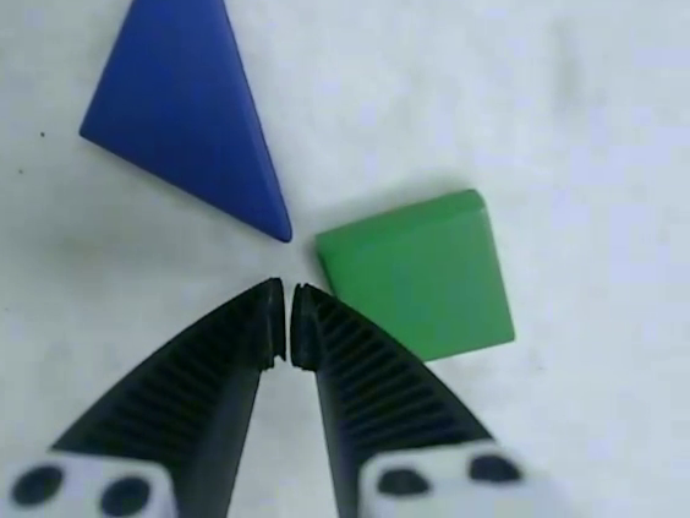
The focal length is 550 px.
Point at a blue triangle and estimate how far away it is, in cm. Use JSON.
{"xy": [182, 102], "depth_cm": 10.4}
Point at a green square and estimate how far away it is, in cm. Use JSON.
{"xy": [420, 277], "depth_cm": 11.6}
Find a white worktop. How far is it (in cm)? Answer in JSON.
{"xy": [543, 41], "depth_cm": 10.4}
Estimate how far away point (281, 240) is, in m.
0.118
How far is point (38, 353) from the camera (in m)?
0.139
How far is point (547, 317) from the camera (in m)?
0.127
